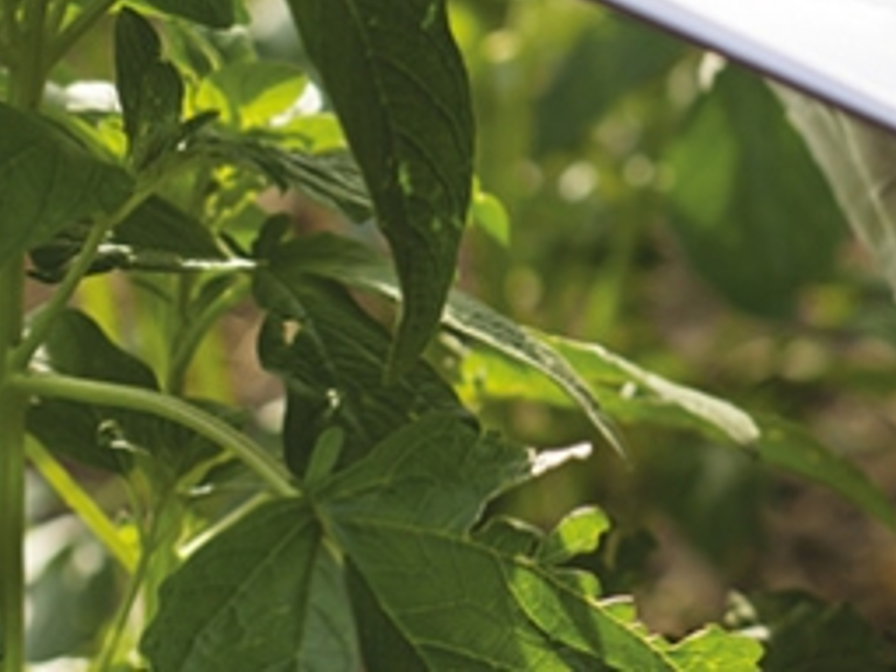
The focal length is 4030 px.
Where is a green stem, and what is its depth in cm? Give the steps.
Pixel: (166, 411)
Edges: (22, 376), (295, 484)
Apparent span = sqrt((295 - 22)**2 + (484 - 376)**2) = 294 px
Actual span ~ 6.9 cm
Depth = focal length * actual span / apparent span = 4030 * 6.9 / 294 = 94.6 cm
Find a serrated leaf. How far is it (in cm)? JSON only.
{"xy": [358, 22], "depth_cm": 91.1}
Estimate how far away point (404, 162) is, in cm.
91.3
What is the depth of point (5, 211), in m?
0.91
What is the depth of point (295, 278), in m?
0.99
